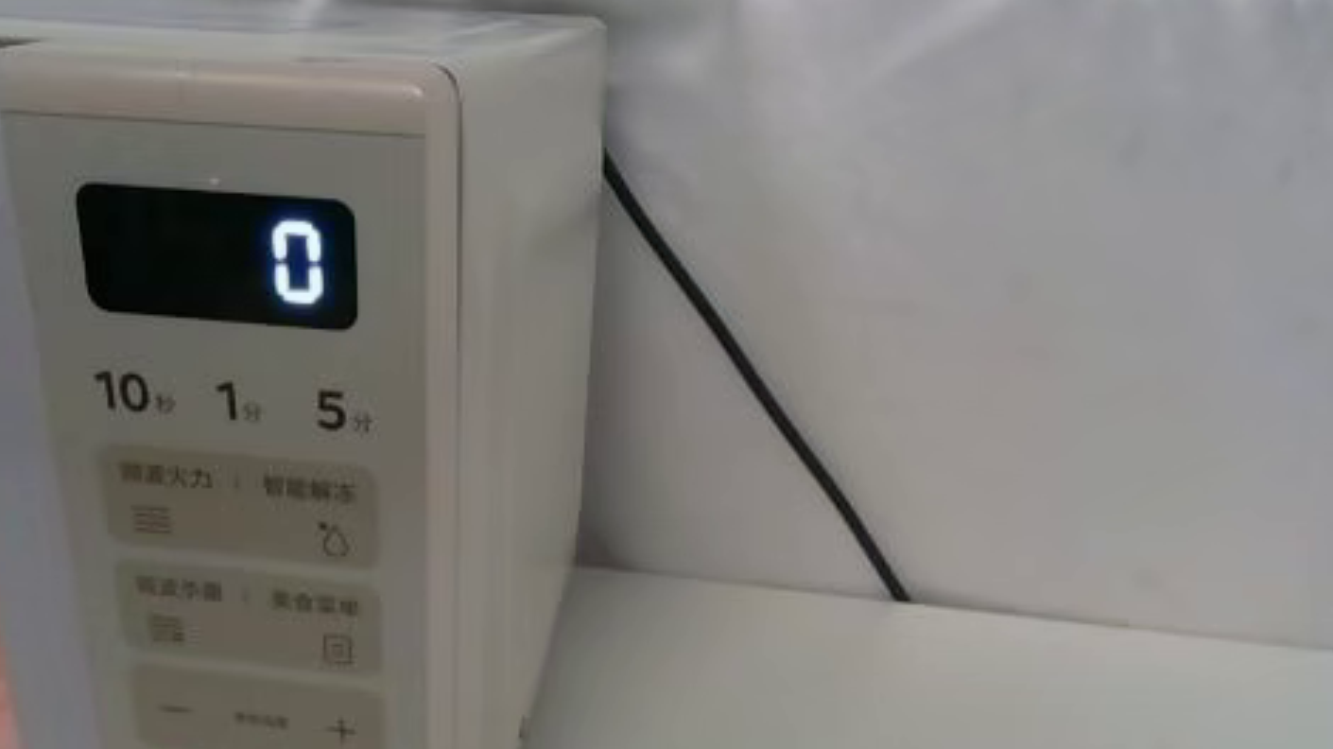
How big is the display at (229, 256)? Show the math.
Actual size: about 5.3 cm
Opposite edges: (82, 246), (357, 266)
Size in pixels = sqrt((357 - 82)^2 + (266 - 246)^2) = 276 px
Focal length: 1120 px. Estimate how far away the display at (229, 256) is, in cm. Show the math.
Distance = focal length * actual size / size in pixels = 1120 * 5.3 / 276 = 21.5 cm
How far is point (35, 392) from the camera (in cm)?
22.3
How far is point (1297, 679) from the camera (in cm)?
50.9
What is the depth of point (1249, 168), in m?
0.439
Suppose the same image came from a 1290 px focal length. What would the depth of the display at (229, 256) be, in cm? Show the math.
Distance = focal length * actual size / size in pixels = 1290 * 5.3 / 276 = 24.8 cm
